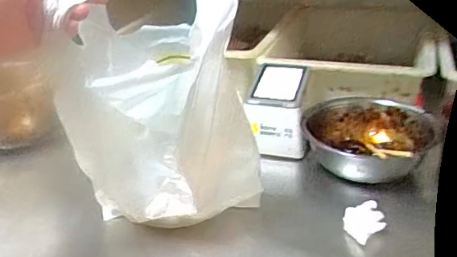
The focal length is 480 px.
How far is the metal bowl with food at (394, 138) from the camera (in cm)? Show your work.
Opposite edges: (300, 125), (437, 140)
Actual size ≈ 19.7 cm
Size in the image = √((437 − 300)² + (140 − 125)²) = 138 px
Depth = focal length × actual size / size in the image = 480 × 19.7 / 138 = 68.5 cm
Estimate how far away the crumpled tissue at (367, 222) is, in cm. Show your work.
Opposite edges: (345, 231), (377, 203)
Actual size ≈ 5.0 cm
Size in the image = √((377 − 345)² + (231 − 203)²) = 43 px
Depth = focal length × actual size / size in the image = 480 × 5.0 / 43 = 55.8 cm
